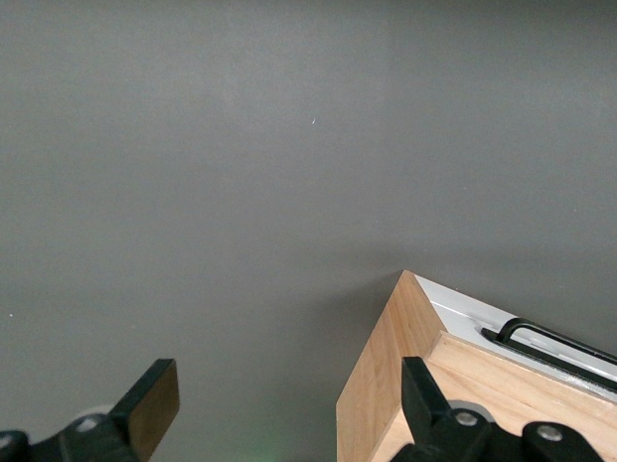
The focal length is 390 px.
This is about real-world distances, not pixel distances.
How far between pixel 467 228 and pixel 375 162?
0.167 metres

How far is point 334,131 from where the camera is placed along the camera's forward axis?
54.1cm

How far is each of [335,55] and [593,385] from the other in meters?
0.501

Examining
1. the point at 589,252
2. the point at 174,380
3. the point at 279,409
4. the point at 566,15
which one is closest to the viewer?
the point at 174,380

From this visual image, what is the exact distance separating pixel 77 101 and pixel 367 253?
473 millimetres

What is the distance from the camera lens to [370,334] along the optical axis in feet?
1.983

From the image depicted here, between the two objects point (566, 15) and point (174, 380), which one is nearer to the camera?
point (174, 380)

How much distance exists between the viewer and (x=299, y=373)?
629 mm

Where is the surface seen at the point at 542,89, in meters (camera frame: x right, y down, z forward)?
(0.315, -0.190, 0.511)

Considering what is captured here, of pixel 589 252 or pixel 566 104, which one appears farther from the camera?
pixel 589 252

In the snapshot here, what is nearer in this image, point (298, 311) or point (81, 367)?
point (298, 311)

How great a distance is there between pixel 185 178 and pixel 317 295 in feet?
0.869

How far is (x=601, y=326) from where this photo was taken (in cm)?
57.8

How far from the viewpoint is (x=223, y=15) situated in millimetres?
518

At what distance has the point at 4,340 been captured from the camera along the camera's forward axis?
0.651m

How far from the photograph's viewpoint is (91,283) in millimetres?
617

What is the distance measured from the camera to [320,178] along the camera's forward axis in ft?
1.825

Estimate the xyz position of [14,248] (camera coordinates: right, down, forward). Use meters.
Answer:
(-0.465, 0.028, 0.612)

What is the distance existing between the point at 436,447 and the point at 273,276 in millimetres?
514

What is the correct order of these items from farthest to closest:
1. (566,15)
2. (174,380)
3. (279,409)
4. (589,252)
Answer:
(279,409) > (589,252) > (566,15) > (174,380)

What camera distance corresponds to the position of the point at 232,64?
0.530 meters

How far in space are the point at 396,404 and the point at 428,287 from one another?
0.179 meters

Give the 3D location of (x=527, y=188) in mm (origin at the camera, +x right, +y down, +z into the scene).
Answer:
(311, -61, 540)
